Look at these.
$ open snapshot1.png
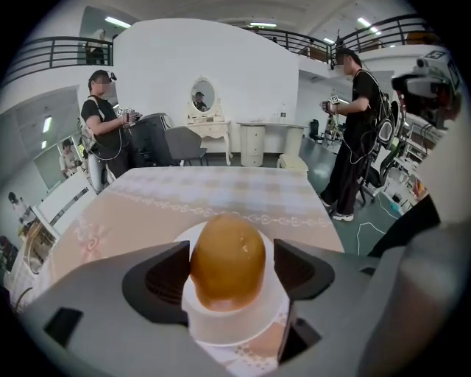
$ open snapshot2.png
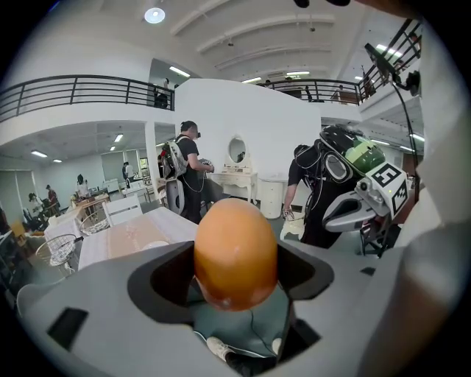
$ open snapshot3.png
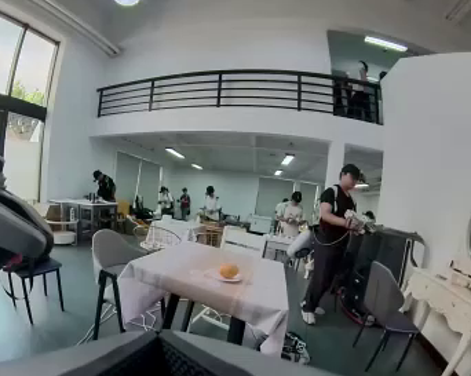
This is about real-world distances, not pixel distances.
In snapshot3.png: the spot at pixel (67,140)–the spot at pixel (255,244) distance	4.66 m
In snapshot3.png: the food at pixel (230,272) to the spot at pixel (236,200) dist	5.41 m
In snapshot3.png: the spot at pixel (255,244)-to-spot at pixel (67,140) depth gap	2.07 m
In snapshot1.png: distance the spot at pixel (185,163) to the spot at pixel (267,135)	1.74 m
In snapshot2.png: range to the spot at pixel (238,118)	2.27 m
